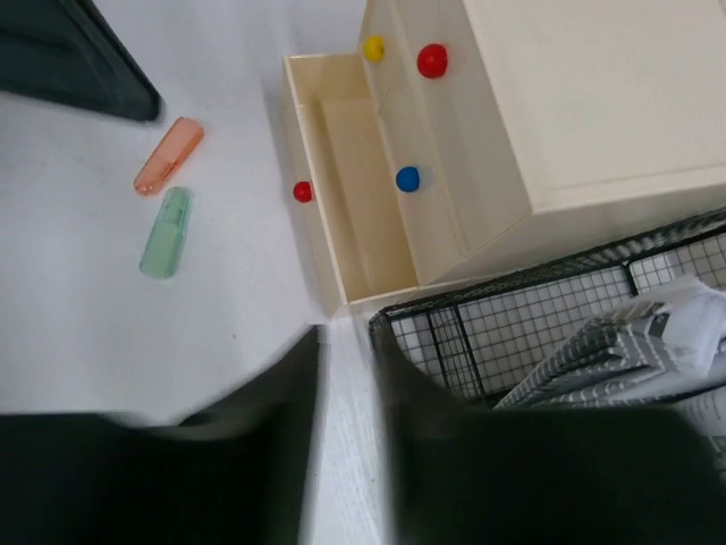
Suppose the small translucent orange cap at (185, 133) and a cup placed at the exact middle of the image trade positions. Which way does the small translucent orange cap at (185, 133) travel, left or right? Right
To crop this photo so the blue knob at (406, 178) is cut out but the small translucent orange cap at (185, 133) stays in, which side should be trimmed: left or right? Right
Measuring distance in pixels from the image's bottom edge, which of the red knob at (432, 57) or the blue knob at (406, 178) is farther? The red knob
